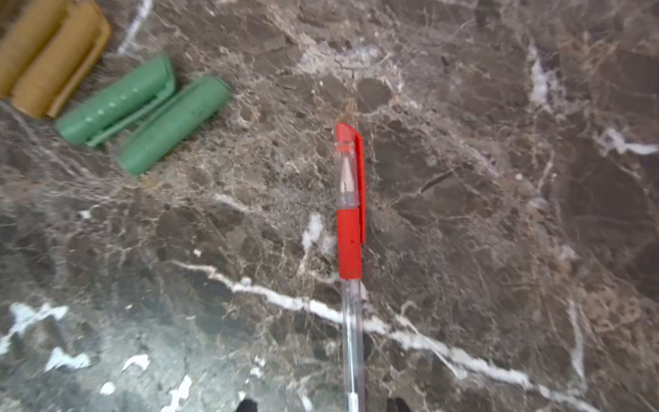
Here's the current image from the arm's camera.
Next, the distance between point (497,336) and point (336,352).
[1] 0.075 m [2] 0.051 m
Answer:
1
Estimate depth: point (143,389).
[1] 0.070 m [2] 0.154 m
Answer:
2
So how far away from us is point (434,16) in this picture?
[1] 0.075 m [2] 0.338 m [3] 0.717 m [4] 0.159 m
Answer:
4
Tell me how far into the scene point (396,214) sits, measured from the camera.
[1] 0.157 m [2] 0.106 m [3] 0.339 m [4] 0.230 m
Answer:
1
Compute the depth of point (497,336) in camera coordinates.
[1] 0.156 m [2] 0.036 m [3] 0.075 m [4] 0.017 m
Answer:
1
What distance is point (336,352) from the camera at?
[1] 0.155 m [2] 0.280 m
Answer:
1
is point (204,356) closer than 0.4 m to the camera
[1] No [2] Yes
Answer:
2
